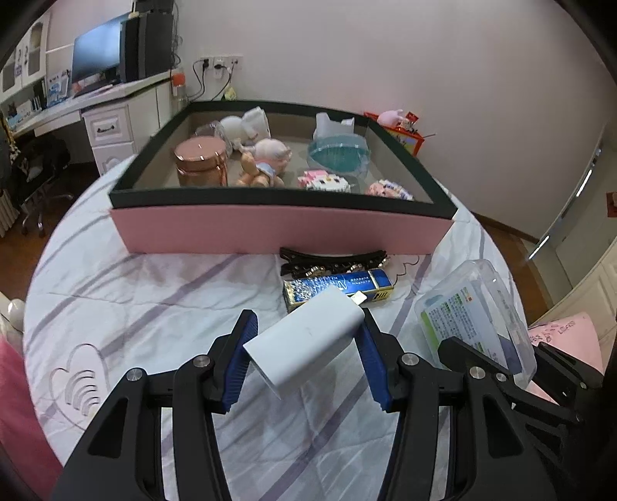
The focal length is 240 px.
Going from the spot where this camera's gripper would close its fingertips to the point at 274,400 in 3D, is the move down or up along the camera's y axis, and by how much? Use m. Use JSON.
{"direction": "down", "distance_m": 0.047}

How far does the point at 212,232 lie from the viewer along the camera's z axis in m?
0.158

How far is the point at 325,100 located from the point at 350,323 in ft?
4.546

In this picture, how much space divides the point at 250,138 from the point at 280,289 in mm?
191

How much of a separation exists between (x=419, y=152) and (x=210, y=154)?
1583 millimetres

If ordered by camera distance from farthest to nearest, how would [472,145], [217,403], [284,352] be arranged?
[472,145] → [284,352] → [217,403]

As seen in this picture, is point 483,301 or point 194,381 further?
point 483,301

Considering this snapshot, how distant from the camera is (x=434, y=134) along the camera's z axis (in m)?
1.246

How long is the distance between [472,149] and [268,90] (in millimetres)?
1438

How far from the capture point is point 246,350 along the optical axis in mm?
85

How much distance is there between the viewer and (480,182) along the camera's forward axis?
4.797ft

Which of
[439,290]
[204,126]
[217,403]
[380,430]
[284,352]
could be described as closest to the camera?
[217,403]

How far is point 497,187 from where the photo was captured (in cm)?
147.1

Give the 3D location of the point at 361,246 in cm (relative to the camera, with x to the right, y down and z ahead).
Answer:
(4.8, -0.6, 19.0)

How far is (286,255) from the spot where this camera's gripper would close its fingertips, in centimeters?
5.9

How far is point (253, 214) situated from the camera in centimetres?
15.2

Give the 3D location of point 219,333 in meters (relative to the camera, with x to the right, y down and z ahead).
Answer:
(-0.051, 0.049, 0.133)

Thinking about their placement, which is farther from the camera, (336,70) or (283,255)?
(336,70)

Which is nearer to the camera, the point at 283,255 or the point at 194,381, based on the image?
the point at 194,381

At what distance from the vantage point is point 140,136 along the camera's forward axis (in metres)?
0.815

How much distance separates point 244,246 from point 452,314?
0.490 ft

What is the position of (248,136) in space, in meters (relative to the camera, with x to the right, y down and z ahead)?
(-0.065, -0.139, 0.253)

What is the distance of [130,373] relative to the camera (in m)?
0.061

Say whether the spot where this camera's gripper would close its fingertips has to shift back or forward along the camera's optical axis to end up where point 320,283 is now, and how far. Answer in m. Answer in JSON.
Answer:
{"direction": "forward", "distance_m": 0.029}

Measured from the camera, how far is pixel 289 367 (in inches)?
3.19

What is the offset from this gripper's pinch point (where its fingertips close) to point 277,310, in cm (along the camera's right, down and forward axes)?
(-1.6, 0.3, 2.2)

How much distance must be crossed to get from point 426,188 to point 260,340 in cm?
21.5
